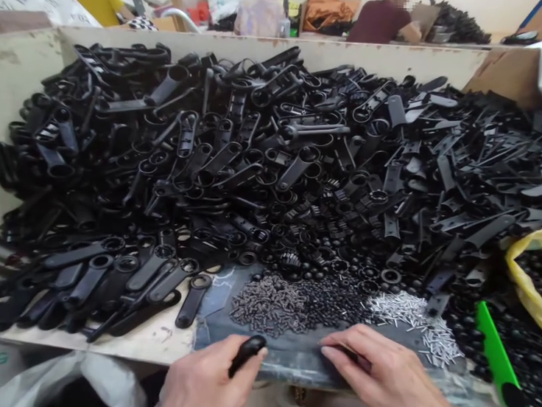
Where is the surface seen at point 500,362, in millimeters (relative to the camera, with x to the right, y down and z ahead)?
(270, 247, 248)

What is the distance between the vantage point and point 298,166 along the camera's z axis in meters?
0.35

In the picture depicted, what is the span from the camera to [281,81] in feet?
1.26

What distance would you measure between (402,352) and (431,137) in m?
0.41

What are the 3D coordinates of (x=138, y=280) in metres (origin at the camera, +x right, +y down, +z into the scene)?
(-0.184, 0.143, 0.307)

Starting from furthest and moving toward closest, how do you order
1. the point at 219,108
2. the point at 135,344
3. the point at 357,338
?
the point at 219,108
the point at 135,344
the point at 357,338

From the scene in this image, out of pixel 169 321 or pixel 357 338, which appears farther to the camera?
pixel 169 321

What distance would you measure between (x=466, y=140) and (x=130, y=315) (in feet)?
2.04

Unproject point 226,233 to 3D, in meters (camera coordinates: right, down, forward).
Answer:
(-0.074, 0.067, 0.381)

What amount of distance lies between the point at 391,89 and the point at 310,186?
244mm

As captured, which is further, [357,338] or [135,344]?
[135,344]

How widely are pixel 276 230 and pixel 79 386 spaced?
0.72 meters

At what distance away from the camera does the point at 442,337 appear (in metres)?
0.29

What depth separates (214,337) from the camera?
28.2 centimetres

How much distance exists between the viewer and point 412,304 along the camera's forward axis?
31.7cm

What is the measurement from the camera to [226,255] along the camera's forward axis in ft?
1.25

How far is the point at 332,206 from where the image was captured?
39.9cm

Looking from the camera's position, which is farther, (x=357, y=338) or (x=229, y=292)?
(x=229, y=292)

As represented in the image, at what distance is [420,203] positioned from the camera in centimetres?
37.2

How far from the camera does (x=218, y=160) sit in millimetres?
339

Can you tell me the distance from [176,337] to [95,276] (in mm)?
156

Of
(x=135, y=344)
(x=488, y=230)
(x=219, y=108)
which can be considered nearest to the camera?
(x=135, y=344)

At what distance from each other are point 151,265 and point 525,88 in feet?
2.44
